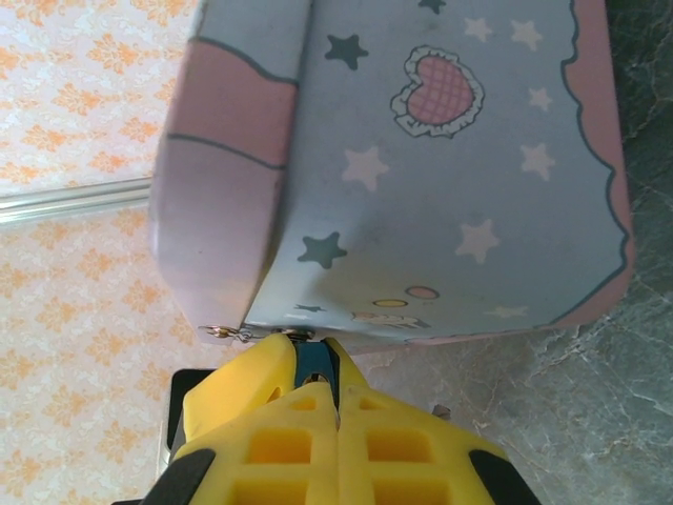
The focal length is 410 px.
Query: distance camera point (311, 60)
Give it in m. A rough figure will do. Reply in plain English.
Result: The distance from the camera to point (311, 60) is 0.07 m.
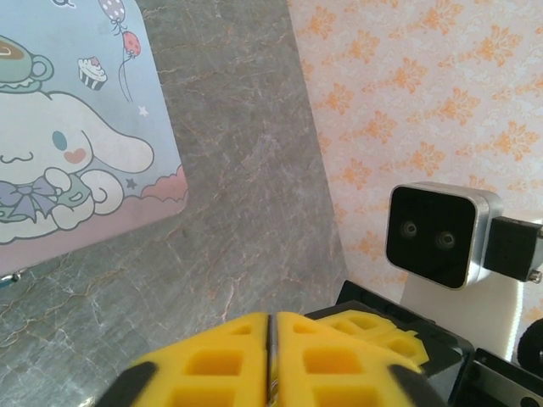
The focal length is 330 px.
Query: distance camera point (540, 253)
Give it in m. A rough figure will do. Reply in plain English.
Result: The distance from the camera to point (540, 253) is 0.13 m.
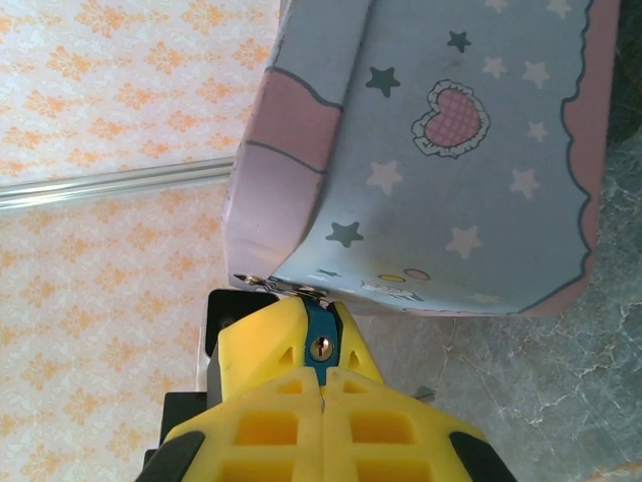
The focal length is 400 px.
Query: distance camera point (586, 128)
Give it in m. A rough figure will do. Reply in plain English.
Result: The distance from the camera to point (586, 128) is 0.08 m.
